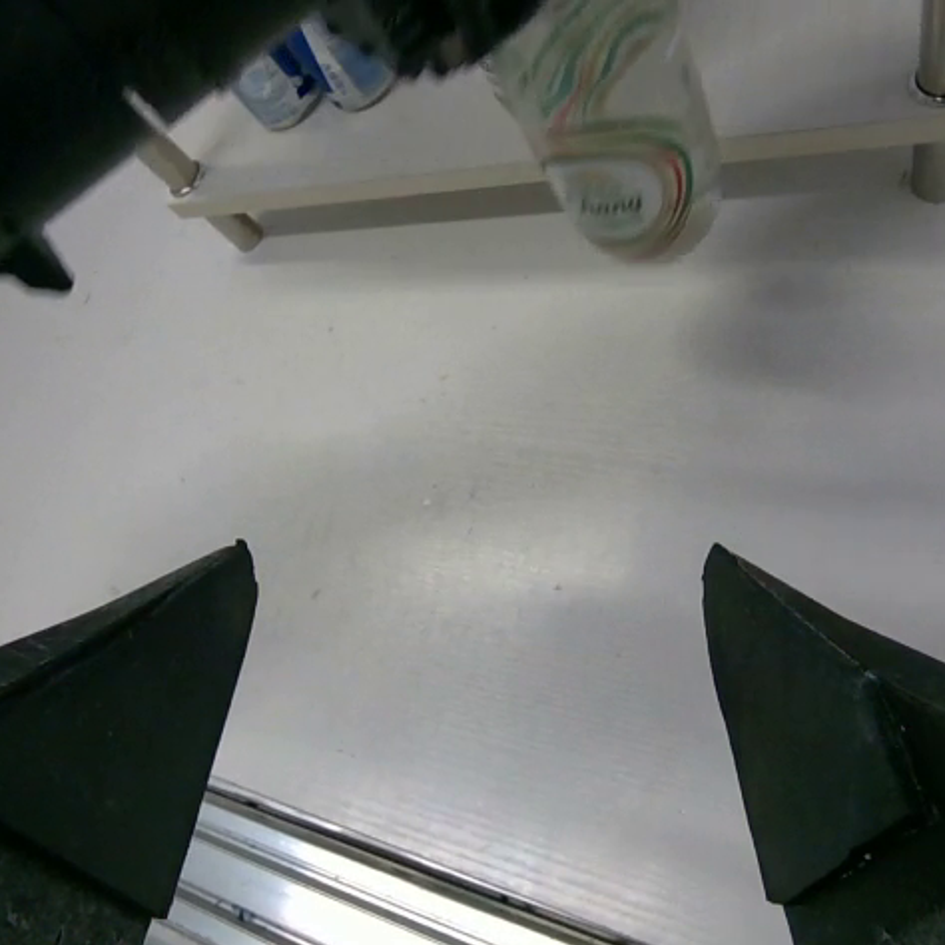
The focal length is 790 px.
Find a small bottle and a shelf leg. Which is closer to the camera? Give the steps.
Small bottle: pixel (599, 84), depth ~ 24.8 cm
Shelf leg: pixel (940, 50), depth ~ 30.3 cm
Depths: 24.8 < 30.3
Answer: small bottle
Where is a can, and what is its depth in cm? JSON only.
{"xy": [355, 80], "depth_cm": 46.3}
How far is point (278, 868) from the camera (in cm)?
39.1
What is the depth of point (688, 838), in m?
0.320
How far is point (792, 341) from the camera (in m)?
0.379
